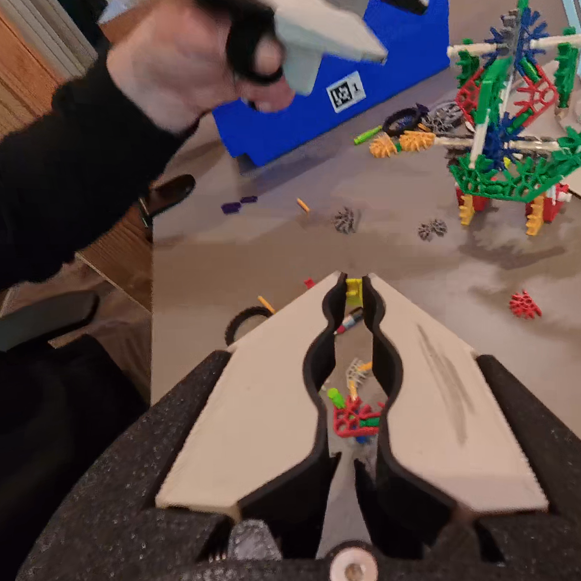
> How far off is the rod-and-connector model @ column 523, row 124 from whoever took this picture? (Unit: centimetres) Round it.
23 cm
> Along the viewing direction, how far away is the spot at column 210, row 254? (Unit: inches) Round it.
17 in
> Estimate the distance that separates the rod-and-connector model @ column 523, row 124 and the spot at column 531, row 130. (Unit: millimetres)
132 mm
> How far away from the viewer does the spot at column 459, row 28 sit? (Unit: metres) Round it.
0.52 m
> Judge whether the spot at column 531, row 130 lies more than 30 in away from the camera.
no
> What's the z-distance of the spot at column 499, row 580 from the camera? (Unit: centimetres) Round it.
4 cm
